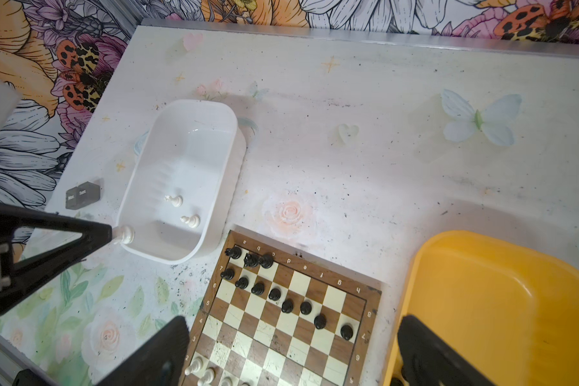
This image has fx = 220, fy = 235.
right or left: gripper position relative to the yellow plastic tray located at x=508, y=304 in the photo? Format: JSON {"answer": "left"}
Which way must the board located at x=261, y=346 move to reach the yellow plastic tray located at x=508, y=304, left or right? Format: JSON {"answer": "right"}
